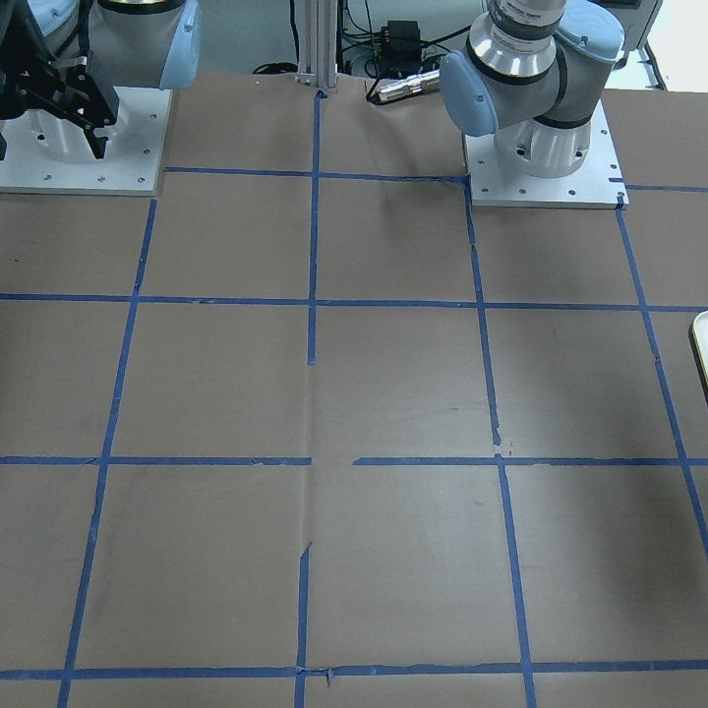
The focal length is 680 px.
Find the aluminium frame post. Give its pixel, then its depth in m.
(317, 19), 1.085 m
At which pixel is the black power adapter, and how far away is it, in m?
(403, 36), 2.273 m
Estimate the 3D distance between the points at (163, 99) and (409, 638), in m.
0.920
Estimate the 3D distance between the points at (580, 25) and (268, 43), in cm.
161.2
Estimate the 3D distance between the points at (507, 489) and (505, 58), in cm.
53.8
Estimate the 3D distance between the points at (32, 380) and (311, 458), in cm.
37.9
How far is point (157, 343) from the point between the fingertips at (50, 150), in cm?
34.0
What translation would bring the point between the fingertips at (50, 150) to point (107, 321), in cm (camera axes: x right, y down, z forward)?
-6.2, 14.0, 30.5
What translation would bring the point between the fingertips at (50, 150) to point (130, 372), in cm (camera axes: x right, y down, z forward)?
-1.8, 21.0, 26.9
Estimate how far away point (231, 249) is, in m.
1.010
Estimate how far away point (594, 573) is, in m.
0.802
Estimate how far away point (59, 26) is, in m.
0.894
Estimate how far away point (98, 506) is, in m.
0.810
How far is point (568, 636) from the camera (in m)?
0.767
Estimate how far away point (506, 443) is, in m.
0.873
